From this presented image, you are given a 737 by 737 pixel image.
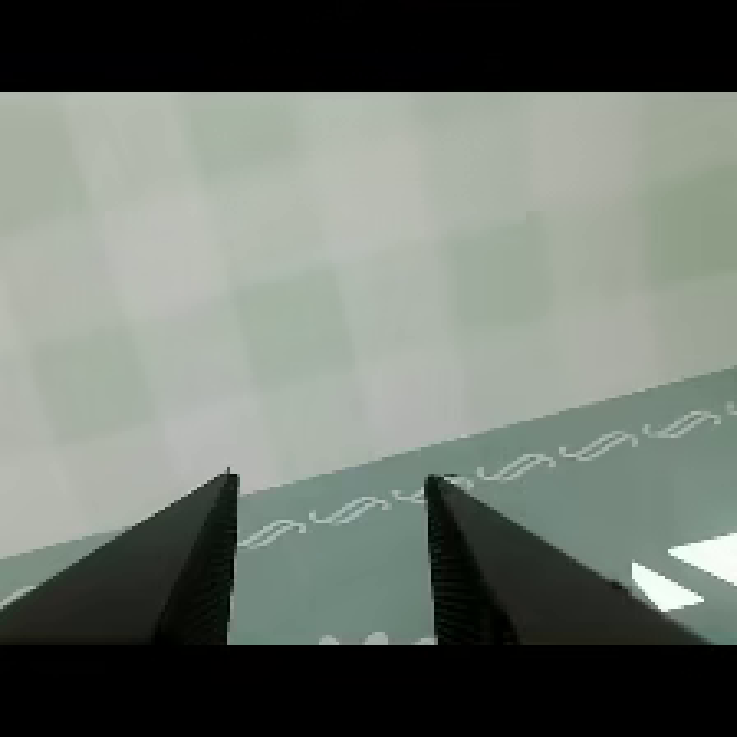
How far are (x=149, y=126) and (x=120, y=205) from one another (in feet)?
0.093

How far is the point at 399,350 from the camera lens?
0.297 metres

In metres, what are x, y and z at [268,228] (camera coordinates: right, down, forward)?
(-0.026, -0.054, 0.278)

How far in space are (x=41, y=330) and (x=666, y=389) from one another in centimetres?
23.9

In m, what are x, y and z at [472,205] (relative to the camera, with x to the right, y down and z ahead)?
(0.046, -0.063, 0.282)

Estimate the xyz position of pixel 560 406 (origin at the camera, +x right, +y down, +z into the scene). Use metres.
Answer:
(0.086, 0.010, 0.311)

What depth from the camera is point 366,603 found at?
328 mm

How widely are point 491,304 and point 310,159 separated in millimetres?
85

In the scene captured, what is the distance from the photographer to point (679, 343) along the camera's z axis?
1.007 feet

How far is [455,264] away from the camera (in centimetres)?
28.9

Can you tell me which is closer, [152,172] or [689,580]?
[152,172]

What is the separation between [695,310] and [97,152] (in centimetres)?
22.7

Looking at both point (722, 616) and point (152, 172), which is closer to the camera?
point (152, 172)

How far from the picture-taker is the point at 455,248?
0.287 metres

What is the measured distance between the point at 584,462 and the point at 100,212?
8.17 inches

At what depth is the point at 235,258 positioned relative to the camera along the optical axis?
28.0cm

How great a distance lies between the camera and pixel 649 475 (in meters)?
0.323

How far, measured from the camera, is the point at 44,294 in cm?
27.8

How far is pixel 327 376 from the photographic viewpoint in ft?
0.977

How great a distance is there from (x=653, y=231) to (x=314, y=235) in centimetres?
12.5
